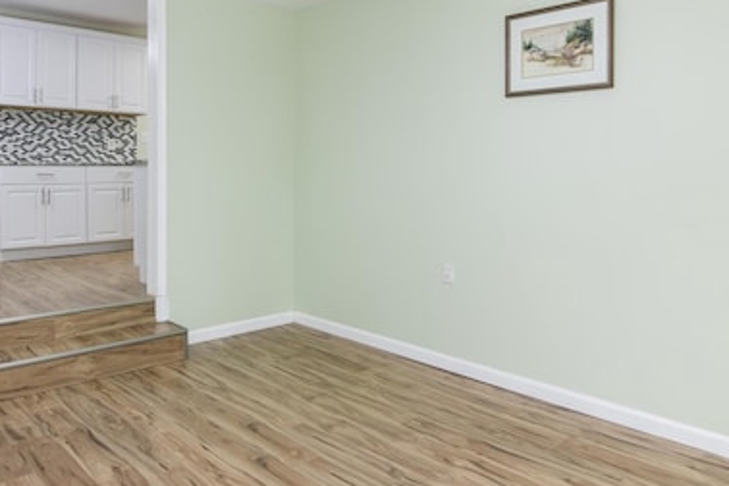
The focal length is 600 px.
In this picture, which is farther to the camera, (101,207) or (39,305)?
(101,207)

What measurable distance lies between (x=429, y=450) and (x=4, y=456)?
178cm

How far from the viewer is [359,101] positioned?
4.08 m

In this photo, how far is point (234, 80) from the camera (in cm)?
416

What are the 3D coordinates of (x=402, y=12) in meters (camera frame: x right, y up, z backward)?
(0.24, 1.48, -3.74)

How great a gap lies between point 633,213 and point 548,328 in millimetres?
753

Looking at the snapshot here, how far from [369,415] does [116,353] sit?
1535 millimetres

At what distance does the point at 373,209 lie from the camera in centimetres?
409

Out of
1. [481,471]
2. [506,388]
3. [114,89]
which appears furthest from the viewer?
[114,89]

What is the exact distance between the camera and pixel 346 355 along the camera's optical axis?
3.98 m

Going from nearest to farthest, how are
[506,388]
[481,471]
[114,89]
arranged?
[481,471] < [506,388] < [114,89]

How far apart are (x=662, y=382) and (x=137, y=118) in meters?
5.80

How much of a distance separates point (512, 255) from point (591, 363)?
65 cm

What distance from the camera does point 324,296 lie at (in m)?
4.50

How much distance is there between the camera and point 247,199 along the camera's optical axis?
14.4 ft

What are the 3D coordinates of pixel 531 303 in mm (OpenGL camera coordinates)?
(877, -308, -3315)

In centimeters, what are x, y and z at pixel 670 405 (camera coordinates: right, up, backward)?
(135, -71, -287)

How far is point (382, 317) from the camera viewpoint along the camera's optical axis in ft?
13.5

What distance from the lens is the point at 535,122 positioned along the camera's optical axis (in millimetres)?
3181

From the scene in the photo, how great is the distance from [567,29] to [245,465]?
8.27 feet

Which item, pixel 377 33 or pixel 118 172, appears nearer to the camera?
pixel 377 33

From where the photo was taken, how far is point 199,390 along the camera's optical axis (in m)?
3.33

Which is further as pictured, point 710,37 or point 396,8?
point 396,8
